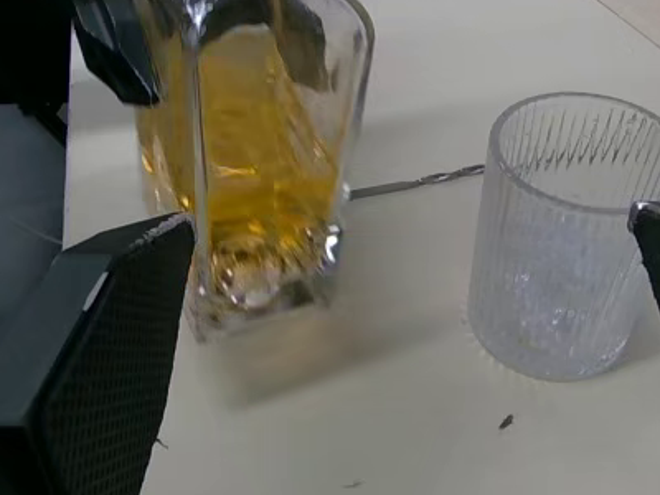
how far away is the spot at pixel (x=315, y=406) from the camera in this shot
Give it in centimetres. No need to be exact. The depth is 26 centimetres.
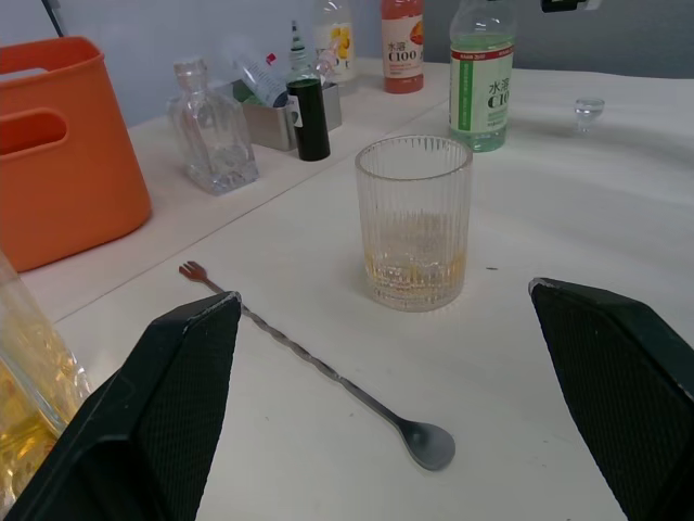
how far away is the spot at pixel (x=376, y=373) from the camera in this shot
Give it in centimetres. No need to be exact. The depth is 24 centimetres.
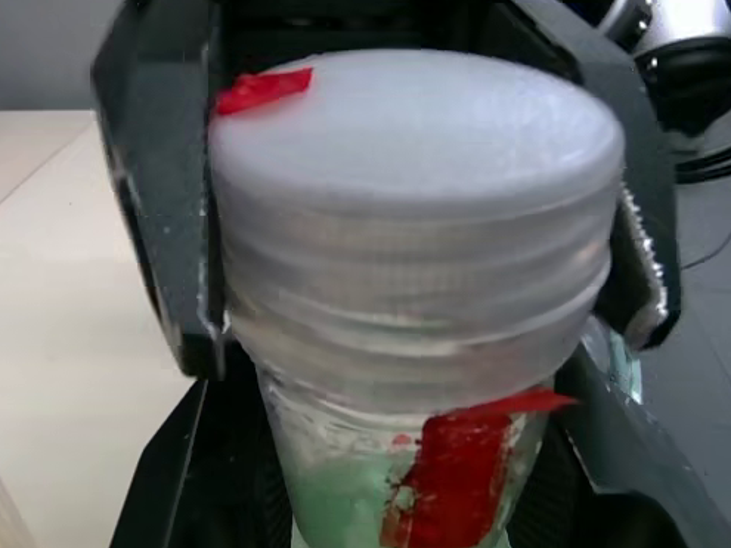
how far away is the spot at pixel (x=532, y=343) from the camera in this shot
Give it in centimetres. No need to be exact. The depth is 5 centimetres.
